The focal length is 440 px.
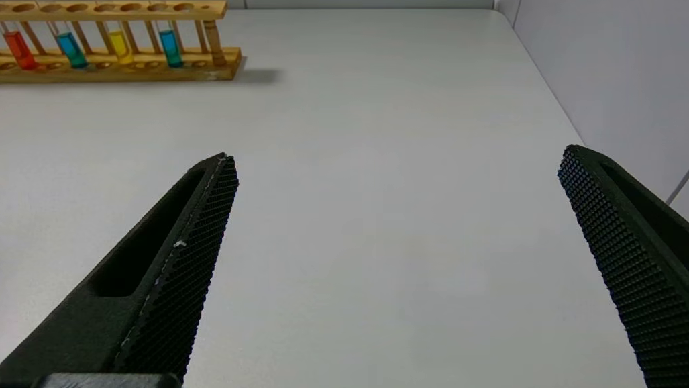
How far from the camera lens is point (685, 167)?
1.133 feet

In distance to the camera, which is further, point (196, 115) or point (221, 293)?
point (196, 115)

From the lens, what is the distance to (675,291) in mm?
77

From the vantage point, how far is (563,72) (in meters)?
0.54

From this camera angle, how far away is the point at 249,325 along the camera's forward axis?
0.912ft

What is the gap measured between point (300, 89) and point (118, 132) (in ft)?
0.71

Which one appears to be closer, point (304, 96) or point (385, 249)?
point (385, 249)

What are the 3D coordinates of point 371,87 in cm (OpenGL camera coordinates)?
(3.5, 13.9, -56.7)

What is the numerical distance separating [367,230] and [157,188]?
18.7cm

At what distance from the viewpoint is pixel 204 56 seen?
585 mm

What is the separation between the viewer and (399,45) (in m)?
0.67

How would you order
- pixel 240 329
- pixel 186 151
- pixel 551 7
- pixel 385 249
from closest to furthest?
pixel 240 329 < pixel 385 249 < pixel 186 151 < pixel 551 7

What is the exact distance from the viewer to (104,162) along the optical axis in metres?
0.41

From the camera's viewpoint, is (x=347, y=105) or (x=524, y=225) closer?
(x=524, y=225)

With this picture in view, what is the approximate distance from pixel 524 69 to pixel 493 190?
289mm

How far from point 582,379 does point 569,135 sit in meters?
0.31

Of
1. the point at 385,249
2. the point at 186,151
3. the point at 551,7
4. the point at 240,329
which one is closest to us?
the point at 240,329

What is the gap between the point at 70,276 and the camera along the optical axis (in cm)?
29.5

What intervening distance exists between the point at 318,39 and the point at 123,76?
0.28 meters

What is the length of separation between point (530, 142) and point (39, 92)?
0.57m

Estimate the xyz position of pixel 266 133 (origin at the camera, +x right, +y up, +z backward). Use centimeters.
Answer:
(-8.4, 6.5, -47.6)

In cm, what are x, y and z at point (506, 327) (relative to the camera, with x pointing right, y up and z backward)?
(11.2, -9.2, -29.9)

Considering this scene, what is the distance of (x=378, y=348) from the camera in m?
0.27
